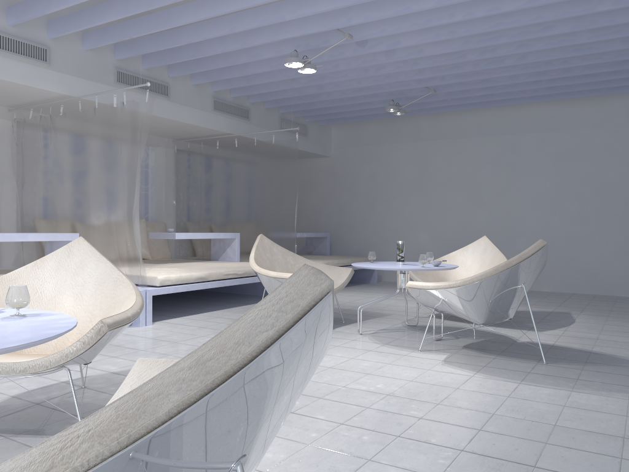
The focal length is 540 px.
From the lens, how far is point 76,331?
96.0 inches

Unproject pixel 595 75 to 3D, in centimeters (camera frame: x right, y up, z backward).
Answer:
(307, 176, -595)

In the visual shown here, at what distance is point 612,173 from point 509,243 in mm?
1541

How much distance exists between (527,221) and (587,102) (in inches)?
66.6

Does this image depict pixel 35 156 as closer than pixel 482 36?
No

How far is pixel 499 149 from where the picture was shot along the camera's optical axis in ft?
25.0

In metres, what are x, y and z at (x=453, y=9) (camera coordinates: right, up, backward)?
(1.10, 1.78, -4.29)

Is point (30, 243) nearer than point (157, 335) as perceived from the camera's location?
No

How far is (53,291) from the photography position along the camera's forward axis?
100 inches

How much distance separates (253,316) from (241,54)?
517 centimetres

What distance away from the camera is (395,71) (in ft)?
18.6

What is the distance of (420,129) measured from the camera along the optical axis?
8.22 m

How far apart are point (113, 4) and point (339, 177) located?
5135mm

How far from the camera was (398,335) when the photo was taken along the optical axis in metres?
4.14

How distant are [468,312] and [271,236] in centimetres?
351

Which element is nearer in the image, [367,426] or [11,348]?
[11,348]

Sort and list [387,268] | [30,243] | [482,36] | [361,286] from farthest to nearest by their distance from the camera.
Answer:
[361,286] > [30,243] > [482,36] > [387,268]

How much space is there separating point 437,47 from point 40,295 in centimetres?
407

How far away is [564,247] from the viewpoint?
23.6ft

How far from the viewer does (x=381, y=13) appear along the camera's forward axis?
4.24 meters

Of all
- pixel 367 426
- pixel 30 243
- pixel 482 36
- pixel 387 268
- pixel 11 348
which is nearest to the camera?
pixel 11 348

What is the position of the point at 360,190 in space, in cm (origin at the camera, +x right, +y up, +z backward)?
(74, 74, -875)

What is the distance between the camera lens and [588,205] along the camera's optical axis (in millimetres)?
7032
